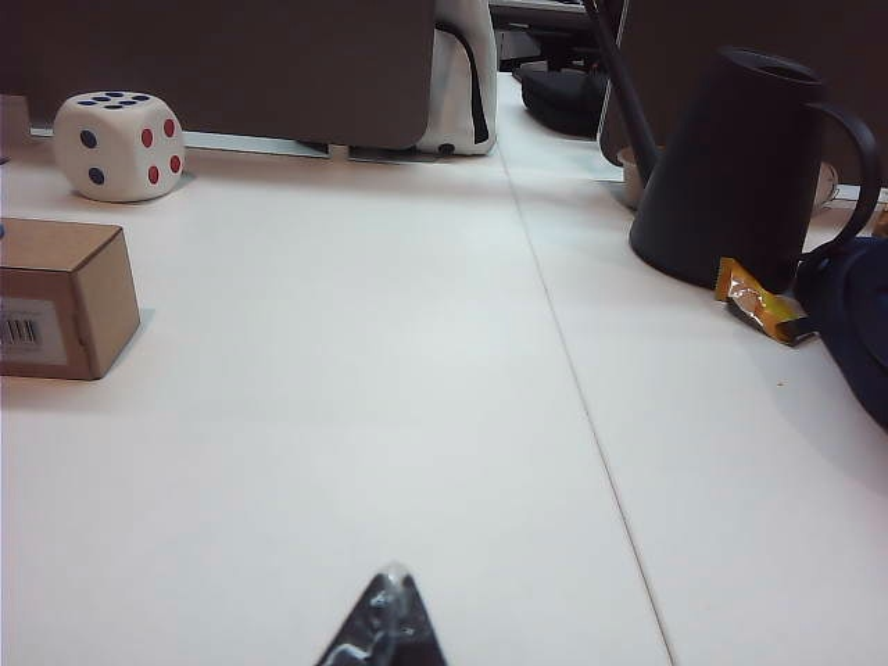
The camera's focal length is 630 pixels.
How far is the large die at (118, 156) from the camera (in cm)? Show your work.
Actual size ≈ 10.2 cm
Opposite edges: (118, 92), (118, 203)
Size in pixels = 203 - 92 = 111 px
Distance from the camera = focal length × actual size / size in pixels = 630 × 10.2 / 111 = 57.9 cm
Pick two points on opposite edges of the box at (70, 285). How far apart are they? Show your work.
Actual size ≈ 9.1 cm
Opposite edges: (70, 222), (70, 379)
Size in pixels = 379 - 222 = 157 px
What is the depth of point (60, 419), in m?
0.324
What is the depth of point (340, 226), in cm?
56.8
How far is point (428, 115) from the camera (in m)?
0.740
